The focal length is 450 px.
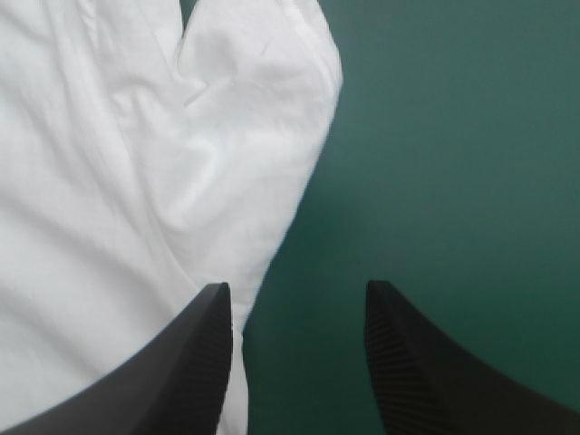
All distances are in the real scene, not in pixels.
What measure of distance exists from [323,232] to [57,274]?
5.36 inches

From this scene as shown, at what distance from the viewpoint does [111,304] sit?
22.7 cm

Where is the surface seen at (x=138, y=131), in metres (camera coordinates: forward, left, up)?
(0.221, 0.074, 0.032)

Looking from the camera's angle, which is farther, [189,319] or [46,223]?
[46,223]

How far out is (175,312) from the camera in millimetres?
228

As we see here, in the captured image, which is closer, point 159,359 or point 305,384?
point 159,359

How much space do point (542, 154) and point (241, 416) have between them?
20.8 cm

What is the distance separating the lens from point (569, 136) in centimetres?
23.6

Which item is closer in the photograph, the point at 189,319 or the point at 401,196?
the point at 189,319

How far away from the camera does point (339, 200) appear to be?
9.22 inches

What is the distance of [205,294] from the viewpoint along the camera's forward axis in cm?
11.0

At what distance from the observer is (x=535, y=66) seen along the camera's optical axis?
23.4cm

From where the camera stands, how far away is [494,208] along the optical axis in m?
0.24

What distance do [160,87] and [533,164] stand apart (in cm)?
19.3

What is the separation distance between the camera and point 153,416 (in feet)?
0.21

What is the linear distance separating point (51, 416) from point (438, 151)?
21.1cm

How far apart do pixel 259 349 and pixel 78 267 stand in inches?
3.99

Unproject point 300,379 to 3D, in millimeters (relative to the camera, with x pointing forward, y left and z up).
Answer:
(239, -6, -97)

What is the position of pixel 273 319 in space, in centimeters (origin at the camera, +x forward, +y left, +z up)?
(23.7, 0.8, -6.5)

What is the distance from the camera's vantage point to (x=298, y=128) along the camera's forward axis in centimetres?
21.6

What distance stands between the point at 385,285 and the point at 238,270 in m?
0.12
